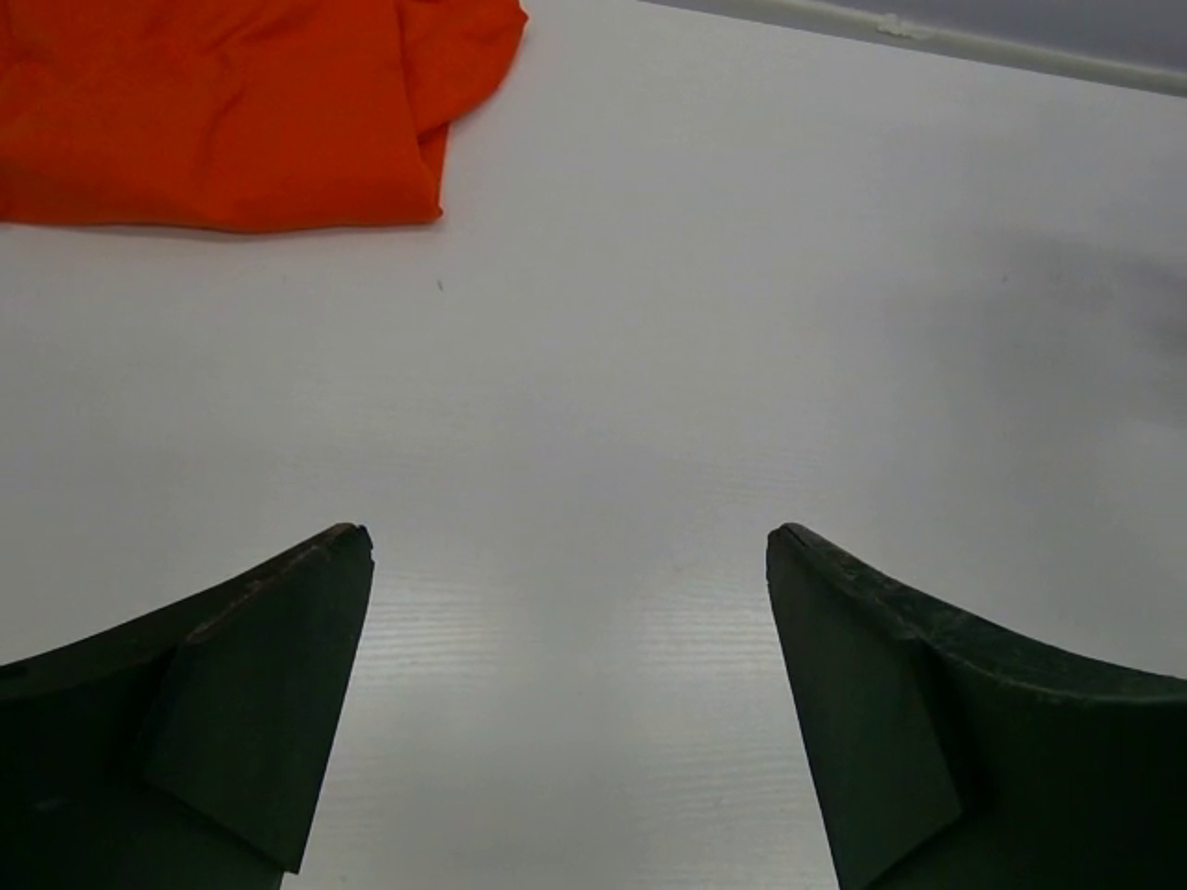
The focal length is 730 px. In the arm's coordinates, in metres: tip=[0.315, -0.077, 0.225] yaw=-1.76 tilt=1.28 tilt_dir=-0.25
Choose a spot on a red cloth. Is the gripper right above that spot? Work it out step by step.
Red cloth: at (242, 115)
Where the gripper would land: (508, 657)
Error right in the image ≈ -0.152 m
Error up in the image ≈ 0.269 m
Image right, in the arm's axes = (cos(yaw), sin(yaw)) = (cos(-1.76), sin(-1.76)) = (-0.188, -0.982)
Image up, in the arm's axes = (-sin(yaw), cos(yaw)) = (0.982, -0.188)
Move = error right · image right + error up · image up = -0.152 · (-0.188, -0.982) + 0.269 · (0.982, -0.188) = (0.293, 0.099) m
Goal = tip + move = (0.315, -0.077) + (0.293, 0.099) = (0.608, 0.022) m
Length of the move = √(0.293² + 0.099²) = 0.309 m
Lined up (within 0.02 m)? 0.309 ≥ 0.02, so no
